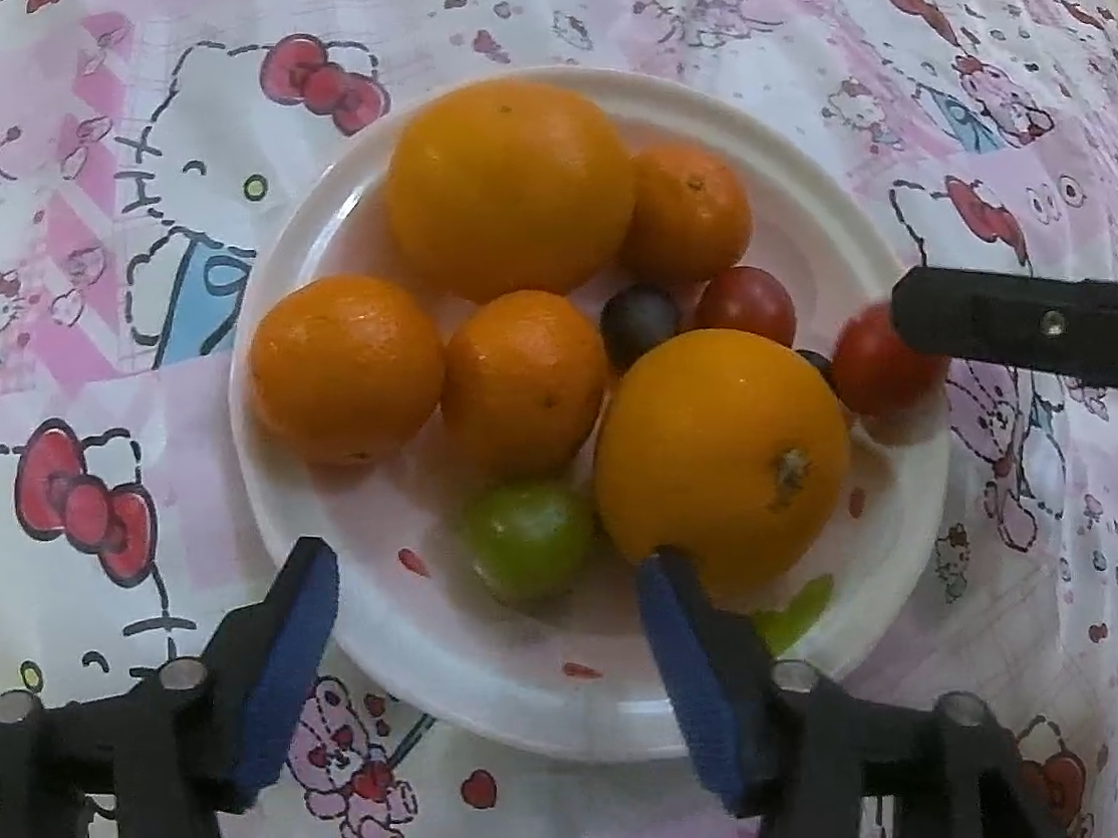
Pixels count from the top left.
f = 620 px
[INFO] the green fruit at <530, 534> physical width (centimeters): 2.9
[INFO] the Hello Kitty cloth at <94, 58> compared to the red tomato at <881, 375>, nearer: red tomato
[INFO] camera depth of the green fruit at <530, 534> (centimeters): 13.2
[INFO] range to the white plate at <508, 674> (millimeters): 127
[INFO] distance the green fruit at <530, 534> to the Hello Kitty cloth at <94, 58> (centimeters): 23.5
